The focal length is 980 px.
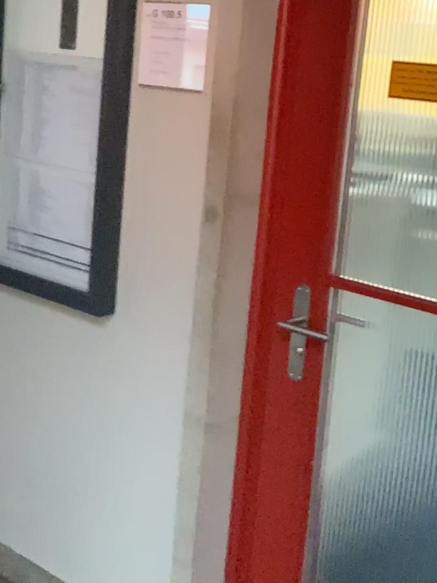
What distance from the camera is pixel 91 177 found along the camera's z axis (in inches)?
101

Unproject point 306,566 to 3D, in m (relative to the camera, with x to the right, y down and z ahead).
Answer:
(0.21, 0.65, 2.46)

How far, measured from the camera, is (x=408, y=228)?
7.06ft

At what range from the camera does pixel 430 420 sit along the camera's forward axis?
85.9 inches

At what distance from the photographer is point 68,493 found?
284 centimetres

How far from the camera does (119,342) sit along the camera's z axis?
2630 mm

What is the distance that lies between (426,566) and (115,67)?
1.38m

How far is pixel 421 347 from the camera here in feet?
7.15

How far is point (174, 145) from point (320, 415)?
0.74 m

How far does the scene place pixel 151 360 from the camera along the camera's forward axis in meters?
2.56

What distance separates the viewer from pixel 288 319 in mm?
2302

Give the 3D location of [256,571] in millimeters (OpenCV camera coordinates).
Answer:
(89, 678, 2510)

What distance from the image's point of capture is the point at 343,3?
2.17m

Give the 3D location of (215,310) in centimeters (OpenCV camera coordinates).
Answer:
(-1, 4, 236)
